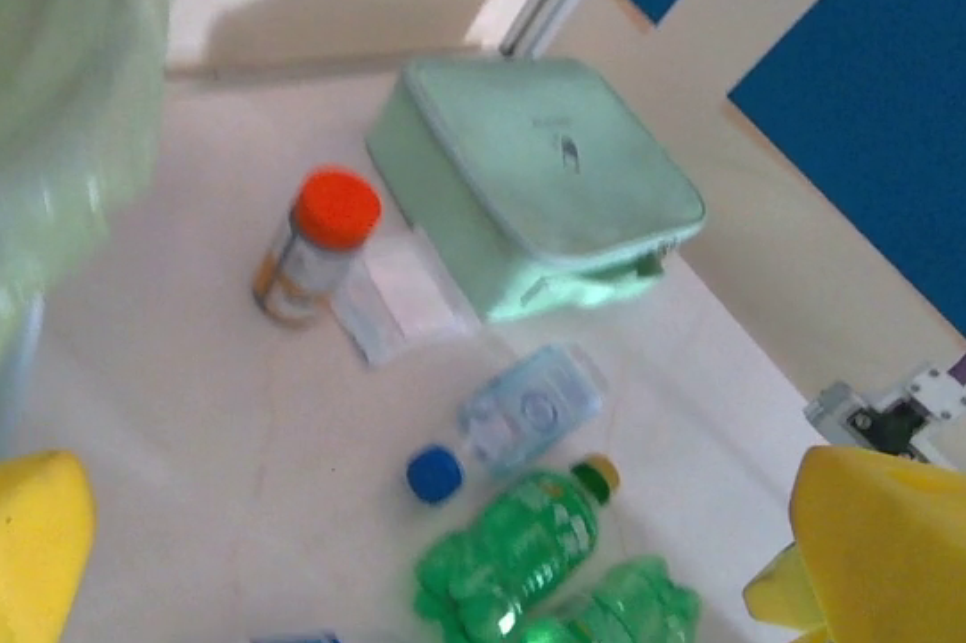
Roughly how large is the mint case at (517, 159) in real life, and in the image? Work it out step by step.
Actual span ≈ 25.4 cm
Edge pixels: (442, 59), (621, 298)
Span in pixels = √((621 − 442)² + (298 − 59)²) = 299 px
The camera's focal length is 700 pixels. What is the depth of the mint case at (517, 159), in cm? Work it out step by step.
Distance from the camera = focal length × actual span / span in pixels = 700 × 25.4 / 299 = 59.5 cm
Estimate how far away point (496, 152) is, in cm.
55.7
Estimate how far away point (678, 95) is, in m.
0.78
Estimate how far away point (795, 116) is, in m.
0.69
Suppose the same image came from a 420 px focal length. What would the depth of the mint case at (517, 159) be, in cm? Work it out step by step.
Distance from the camera = focal length × actual span / span in pixels = 420 × 25.4 / 299 = 35.7 cm
